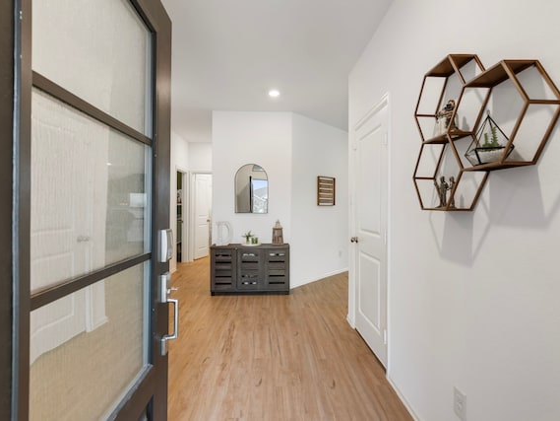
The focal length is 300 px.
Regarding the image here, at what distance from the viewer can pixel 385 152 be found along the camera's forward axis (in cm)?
221

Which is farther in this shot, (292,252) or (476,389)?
(292,252)

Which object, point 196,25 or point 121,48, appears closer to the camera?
point 121,48

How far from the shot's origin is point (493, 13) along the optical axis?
1133 millimetres

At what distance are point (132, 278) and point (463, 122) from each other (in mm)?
1487

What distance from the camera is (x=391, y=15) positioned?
2.07m

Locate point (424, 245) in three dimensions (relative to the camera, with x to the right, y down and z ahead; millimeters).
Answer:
(798, 190, 1639)

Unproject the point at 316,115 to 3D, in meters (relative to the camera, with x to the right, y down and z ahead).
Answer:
(0.56, -1.46, 4.57)

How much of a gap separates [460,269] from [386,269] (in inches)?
33.9

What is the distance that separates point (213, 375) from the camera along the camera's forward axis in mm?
2121

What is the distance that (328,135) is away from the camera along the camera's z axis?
16.7ft

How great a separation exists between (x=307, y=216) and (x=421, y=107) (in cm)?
309

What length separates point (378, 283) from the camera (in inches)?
91.9

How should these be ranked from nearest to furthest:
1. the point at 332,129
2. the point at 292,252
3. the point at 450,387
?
the point at 450,387, the point at 292,252, the point at 332,129

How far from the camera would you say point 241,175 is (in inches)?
171

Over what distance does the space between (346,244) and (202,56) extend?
3873mm

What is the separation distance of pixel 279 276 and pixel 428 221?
2706 mm

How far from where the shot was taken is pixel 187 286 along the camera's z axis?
14.7 feet

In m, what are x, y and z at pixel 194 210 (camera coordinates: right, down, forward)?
(-1.83, 0.00, 6.28)

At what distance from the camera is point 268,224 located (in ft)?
14.4

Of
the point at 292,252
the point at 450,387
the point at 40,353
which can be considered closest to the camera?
the point at 40,353

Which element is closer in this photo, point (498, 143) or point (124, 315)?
point (124, 315)

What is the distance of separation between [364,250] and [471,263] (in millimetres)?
1406
